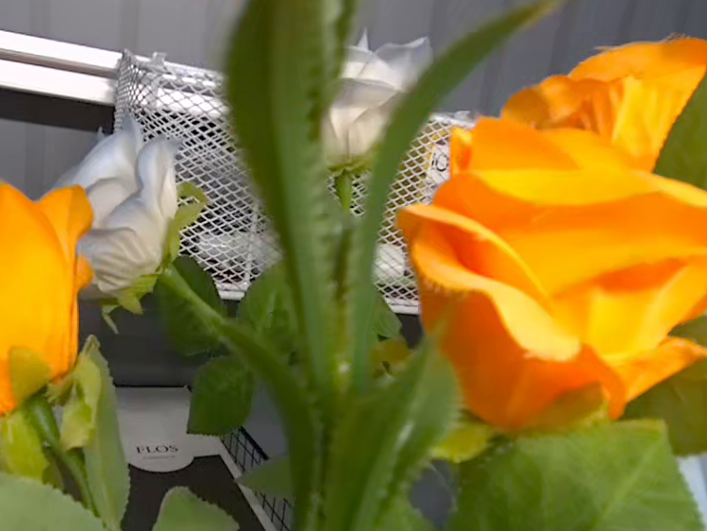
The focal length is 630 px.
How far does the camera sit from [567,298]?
12.6cm

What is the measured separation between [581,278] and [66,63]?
13.94 inches

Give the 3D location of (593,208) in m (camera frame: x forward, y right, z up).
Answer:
(0.127, 0.040, 0.008)

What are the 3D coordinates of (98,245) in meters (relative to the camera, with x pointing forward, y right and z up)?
(0.203, -0.086, 0.007)

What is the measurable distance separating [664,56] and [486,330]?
14.3cm

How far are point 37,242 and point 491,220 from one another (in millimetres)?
102

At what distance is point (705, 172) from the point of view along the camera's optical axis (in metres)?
0.177

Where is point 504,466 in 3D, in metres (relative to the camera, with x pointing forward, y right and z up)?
(0.129, 0.028, -0.037)

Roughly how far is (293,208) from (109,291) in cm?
17.3

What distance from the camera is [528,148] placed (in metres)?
0.132

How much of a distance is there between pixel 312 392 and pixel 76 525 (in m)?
0.088

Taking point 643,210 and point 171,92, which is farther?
point 171,92

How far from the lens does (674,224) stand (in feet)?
0.422

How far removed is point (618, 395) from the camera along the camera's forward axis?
126 mm

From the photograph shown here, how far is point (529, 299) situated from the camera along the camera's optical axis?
12.0 cm

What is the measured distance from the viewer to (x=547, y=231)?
0.413 feet

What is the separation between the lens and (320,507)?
0.249 ft

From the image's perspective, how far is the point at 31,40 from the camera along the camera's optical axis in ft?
1.207

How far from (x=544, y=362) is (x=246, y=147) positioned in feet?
0.233
